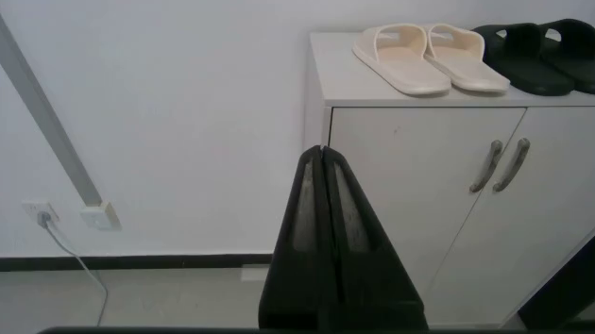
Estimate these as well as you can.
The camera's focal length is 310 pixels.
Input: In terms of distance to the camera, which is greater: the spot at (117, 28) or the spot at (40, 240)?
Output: spot at (40, 240)
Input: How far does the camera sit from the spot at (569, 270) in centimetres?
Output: 81
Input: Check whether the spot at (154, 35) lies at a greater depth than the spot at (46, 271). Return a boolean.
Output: false
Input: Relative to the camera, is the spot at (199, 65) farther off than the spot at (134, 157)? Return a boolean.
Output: false
